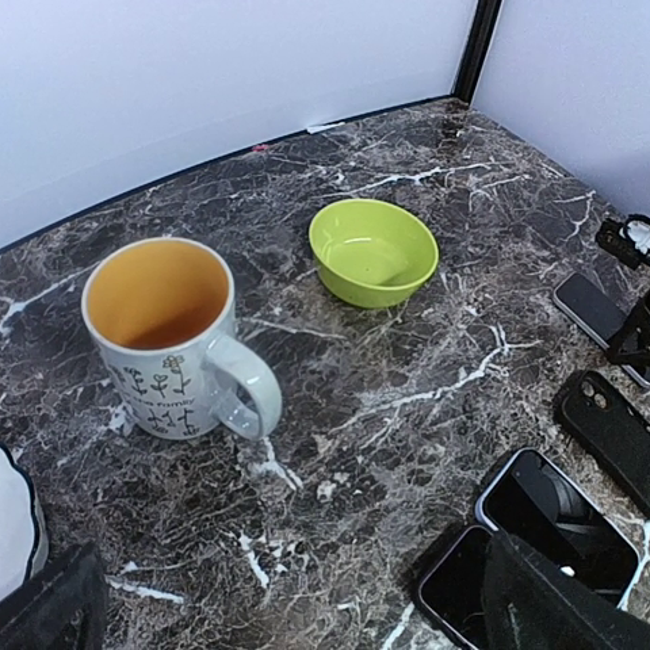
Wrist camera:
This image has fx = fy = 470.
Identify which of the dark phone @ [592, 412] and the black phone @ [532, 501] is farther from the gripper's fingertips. the dark phone
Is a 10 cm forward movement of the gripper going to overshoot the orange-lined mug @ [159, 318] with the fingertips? no
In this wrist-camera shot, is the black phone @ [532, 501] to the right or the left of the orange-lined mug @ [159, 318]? right
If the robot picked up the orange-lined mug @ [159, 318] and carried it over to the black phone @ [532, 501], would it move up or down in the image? down
